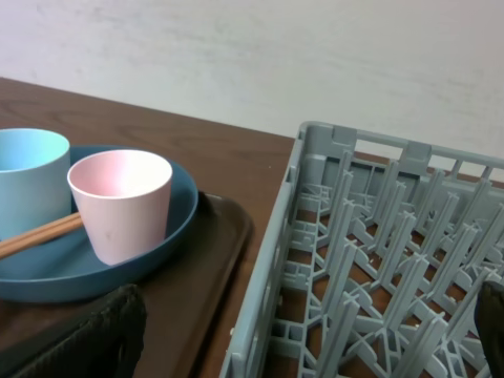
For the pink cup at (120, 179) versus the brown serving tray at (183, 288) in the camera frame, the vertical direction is up.
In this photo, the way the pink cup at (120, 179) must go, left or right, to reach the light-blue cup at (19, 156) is left.
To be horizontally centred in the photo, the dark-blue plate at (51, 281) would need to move right.
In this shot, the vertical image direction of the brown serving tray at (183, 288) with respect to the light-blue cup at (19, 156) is down.
